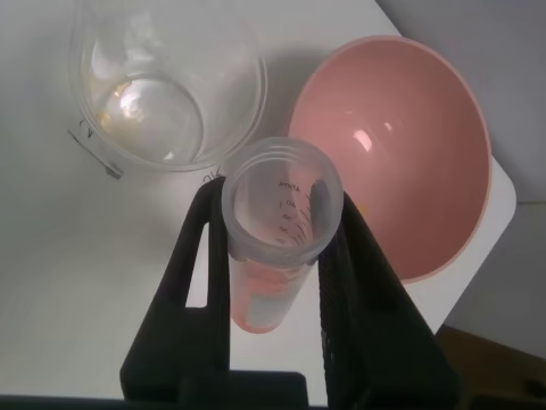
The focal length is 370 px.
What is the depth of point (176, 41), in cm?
25.6
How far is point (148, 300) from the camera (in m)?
0.25
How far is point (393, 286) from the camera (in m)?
0.08
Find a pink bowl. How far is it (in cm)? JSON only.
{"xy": [387, 113], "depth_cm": 27.2}
